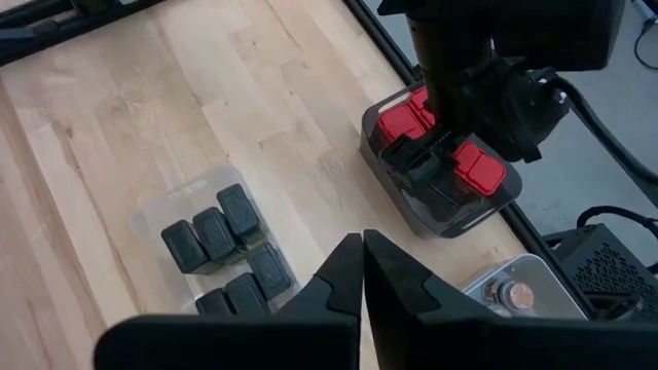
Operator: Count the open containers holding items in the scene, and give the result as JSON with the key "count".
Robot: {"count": 3}
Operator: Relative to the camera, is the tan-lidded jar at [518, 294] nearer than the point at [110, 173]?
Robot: yes
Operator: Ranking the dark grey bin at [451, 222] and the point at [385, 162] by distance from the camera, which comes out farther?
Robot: the dark grey bin at [451, 222]
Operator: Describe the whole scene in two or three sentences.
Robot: A light wooden work surface holds a clear container of black blocky items, a dark container with red items, and a silvery grey container with a round-topped object in it. A black robotic arm or gripper reaches over the red items, while the camera's own black gripper fingers show at the bottom. Cables and a black perforated device are at the right edge.
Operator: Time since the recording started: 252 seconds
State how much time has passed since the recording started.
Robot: 252 seconds
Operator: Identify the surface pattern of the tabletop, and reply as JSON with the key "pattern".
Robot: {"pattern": "wood grain"}
